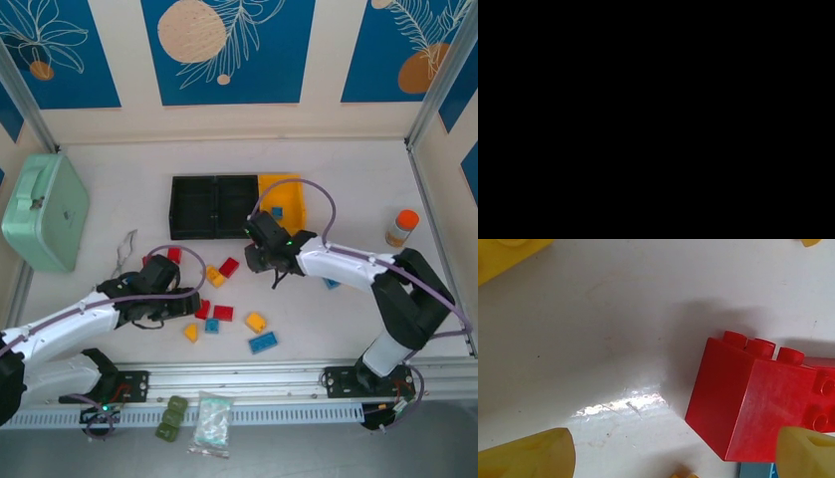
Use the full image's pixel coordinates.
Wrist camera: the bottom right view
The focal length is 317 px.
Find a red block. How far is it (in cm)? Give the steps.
Pixel: (773, 399)
Endpoints: (732, 460), (767, 342)
Size in the image = sqrt((767 - 732)^2 + (460 - 342)^2) = 123 px
Physical size: about 4.4 cm
Distance = focal length * physical size / size in the image = 317 * 4.4 / 123 = 11.3 cm
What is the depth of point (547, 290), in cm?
10.6
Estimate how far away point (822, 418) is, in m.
0.140
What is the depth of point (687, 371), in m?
0.133
